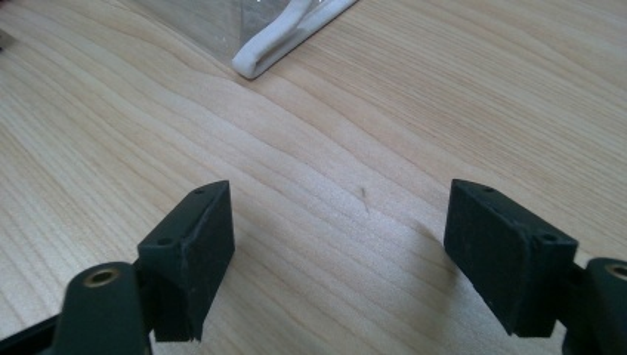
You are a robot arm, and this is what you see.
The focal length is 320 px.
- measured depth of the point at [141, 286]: 6 centimetres
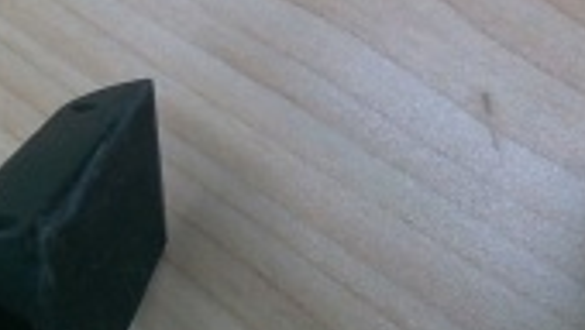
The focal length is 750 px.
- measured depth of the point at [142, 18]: 12 centimetres
